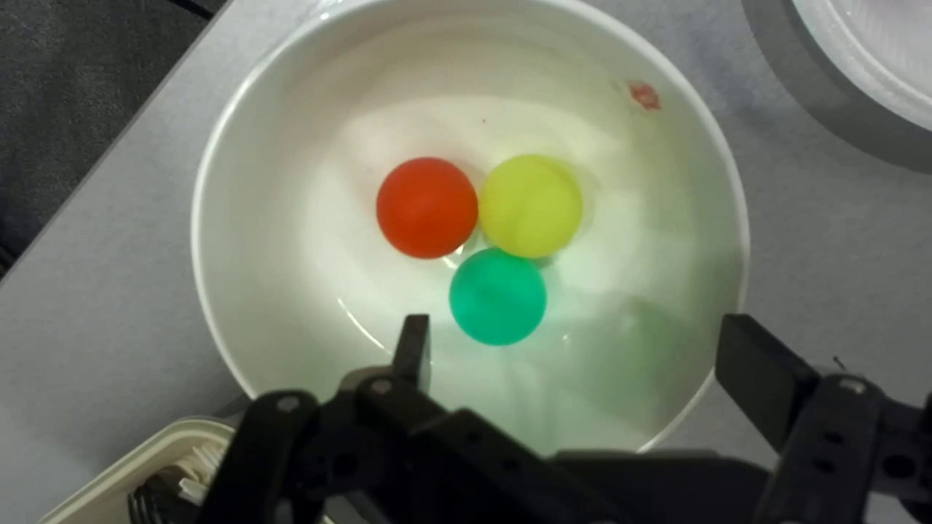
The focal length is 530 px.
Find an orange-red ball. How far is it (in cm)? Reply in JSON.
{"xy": [427, 208], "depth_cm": 20.2}
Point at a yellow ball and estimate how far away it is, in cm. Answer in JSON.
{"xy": [531, 206], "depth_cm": 20.0}
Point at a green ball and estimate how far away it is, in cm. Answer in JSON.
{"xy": [499, 298], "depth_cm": 21.4}
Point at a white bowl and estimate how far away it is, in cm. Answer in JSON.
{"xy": [735, 196], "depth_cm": 15.4}
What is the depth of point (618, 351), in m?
0.219
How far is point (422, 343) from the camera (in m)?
0.138
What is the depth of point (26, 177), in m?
1.155
